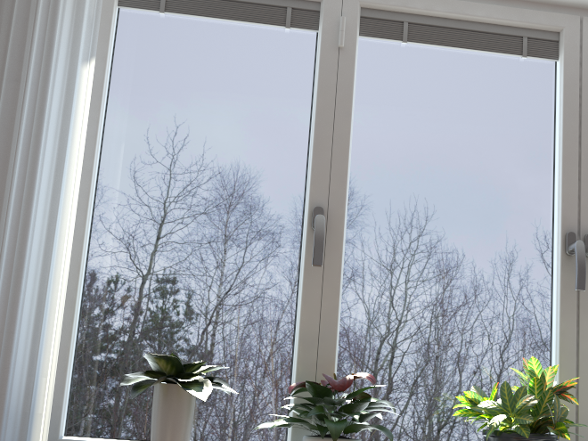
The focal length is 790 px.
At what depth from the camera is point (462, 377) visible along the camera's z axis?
224 centimetres

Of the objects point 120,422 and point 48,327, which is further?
point 120,422

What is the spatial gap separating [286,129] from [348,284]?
0.50 metres

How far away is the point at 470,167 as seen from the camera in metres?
2.39

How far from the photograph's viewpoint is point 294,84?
7.89 feet

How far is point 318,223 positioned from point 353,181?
0.75 ft

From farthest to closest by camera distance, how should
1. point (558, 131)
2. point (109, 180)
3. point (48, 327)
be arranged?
point (558, 131) → point (109, 180) → point (48, 327)

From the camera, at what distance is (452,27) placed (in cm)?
248

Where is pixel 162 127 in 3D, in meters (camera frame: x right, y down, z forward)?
(-0.38, -0.27, 2.33)

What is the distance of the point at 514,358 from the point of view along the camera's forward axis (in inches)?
89.4

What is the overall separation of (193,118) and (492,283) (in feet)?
3.30

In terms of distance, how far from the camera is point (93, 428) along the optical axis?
212cm

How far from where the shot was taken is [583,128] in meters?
2.42

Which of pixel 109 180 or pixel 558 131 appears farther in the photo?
pixel 558 131

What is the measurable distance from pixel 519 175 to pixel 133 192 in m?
1.16

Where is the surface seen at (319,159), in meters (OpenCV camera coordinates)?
(0.07, -0.18, 2.31)

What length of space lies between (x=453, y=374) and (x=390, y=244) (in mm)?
419

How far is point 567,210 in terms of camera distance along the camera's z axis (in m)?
2.35

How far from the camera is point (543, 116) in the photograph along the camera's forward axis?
2.46 metres

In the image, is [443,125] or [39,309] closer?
[39,309]

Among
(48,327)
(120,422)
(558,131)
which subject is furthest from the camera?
(558,131)

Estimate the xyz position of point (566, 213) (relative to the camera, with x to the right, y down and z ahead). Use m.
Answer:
(0.81, -0.02, 2.35)

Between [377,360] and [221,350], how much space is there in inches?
17.5
